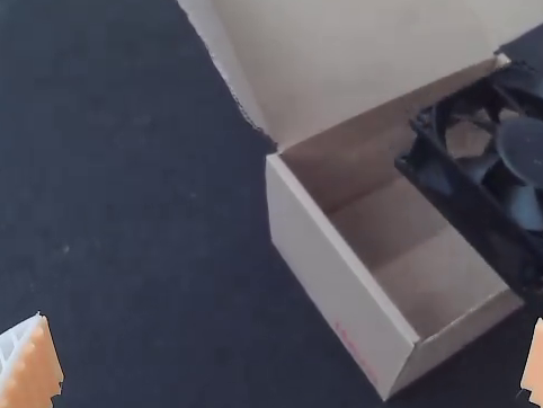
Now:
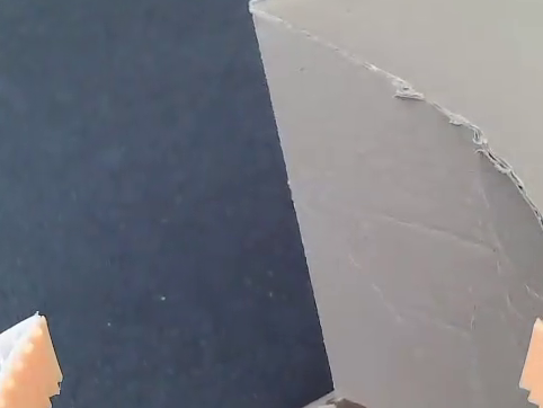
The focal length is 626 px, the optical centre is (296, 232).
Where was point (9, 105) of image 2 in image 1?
[66, 110]
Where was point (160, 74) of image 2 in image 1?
[168, 70]
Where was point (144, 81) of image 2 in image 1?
[158, 76]
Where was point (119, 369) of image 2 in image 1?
[169, 245]
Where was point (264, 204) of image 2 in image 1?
[253, 128]
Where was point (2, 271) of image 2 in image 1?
[78, 205]
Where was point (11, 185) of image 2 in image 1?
[77, 155]
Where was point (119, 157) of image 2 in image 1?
[149, 122]
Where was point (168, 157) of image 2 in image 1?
[182, 115]
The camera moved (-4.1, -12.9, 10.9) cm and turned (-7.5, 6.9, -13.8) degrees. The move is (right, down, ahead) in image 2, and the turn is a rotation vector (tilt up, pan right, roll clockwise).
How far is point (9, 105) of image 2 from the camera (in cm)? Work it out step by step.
Same point in image 1: (66, 110)
Lens distortion: too large to triangulate
Estimated depth ≈ 30.1 cm
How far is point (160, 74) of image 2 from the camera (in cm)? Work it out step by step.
Same point in image 1: (168, 70)
Lens distortion: too large to triangulate
Estimated depth ≈ 33.0 cm
